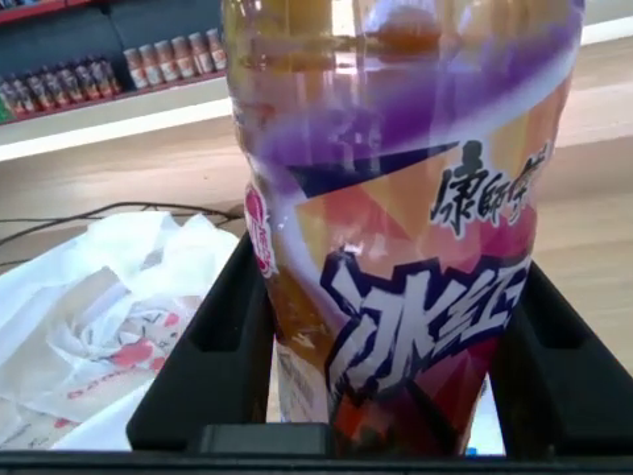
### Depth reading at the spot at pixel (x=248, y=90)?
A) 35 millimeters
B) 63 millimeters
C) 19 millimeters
B

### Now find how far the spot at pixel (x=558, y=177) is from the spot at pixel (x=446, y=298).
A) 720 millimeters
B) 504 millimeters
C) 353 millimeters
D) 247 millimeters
B

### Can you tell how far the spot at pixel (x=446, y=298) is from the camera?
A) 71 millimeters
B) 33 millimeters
A

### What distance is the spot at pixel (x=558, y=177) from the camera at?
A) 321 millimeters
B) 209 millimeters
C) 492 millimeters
C

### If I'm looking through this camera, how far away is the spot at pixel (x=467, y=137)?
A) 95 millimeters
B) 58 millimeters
B

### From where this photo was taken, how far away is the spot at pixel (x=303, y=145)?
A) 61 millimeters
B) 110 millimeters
A

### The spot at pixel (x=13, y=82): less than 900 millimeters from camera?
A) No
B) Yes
A

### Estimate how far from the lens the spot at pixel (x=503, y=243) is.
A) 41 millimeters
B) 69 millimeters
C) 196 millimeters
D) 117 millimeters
B

